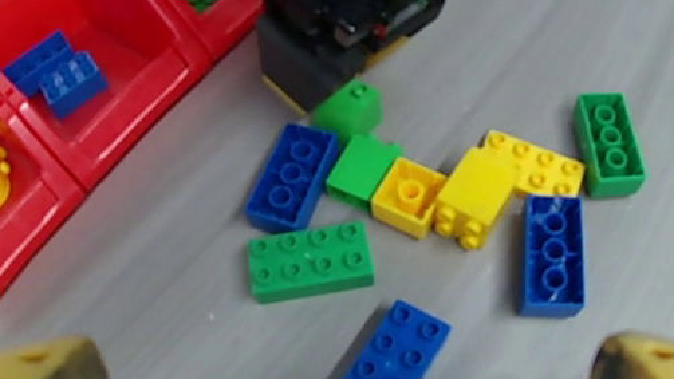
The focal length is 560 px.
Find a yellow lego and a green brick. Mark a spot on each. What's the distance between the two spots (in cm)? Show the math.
Yellow lego: pixel (405, 196), depth: about 31.0 cm
Green brick: pixel (312, 261), depth: about 28.3 cm
Gap in the image plane: about 5.9 cm
Depth gap = 31.0 - 28.3 = 2.7 cm
Total distance = sqrt(gap in the image plane^2 + depth gap^2) = sqrt(5.9^2 + 2.7^2) = 6.5 cm
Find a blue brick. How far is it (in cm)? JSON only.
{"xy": [402, 348], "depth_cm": 24.9}
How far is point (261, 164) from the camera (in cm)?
34.9
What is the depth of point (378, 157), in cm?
32.4
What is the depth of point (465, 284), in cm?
28.4
